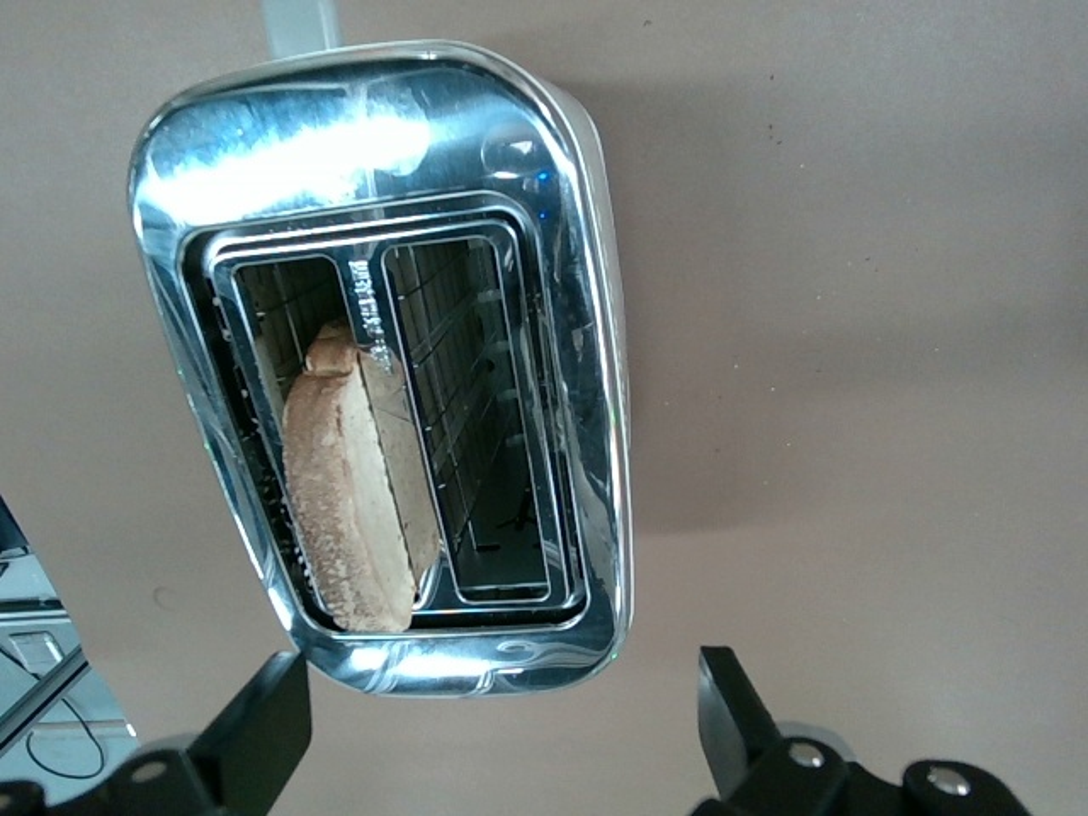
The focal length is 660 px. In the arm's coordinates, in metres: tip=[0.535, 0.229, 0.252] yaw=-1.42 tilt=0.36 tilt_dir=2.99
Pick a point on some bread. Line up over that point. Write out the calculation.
Bread: at (357, 476)
Where the gripper would land: (544, 497)
Error right in the picture ≈ -0.054 m
Error up in the picture ≈ 0.024 m
Picture right, in the arm's axes = (cos(yaw), sin(yaw)) = (cos(-1.42), sin(-1.42)) = (0.150, -0.989)
Picture up, in the arm's axes = (-sin(yaw), cos(yaw)) = (0.989, 0.150)
Move = error right × picture right + error up × picture up = -0.054 × (0.150, -0.989) + 0.024 × (0.989, 0.150) = (0.016, 0.057) m
Goal = tip + move = (0.535, 0.229) + (0.016, 0.057) = (0.551, 0.286) m
Length of the move = √(0.016² + 0.057²) = 0.059 m
Lined up before moving (within 0.02 m)? 0.059 ≥ 0.02, so no
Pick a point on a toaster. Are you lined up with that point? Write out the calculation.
Toaster: at (405, 194)
Where the gripper would land: (544, 497)
Error right in the picture ≈ -0.039 m
Error up in the picture ≈ 0.105 m
Picture right, in the arm's axes = (cos(yaw), sin(yaw)) = (cos(-1.42), sin(-1.42)) = (0.150, -0.989)
Picture up, in the arm's axes = (-sin(yaw), cos(yaw)) = (0.989, 0.150)
Move = error right × picture right + error up × picture up = -0.039 × (0.150, -0.989) + 0.105 × (0.989, 0.150) = (0.098, 0.054) m
Goal = tip + move = (0.535, 0.229) + (0.098, 0.054) = (0.633, 0.283) m
Length of the move = √(0.098² + 0.054²) = 0.112 m
Lined up (within 0.02 m)? 0.112 ≥ 0.02, so no
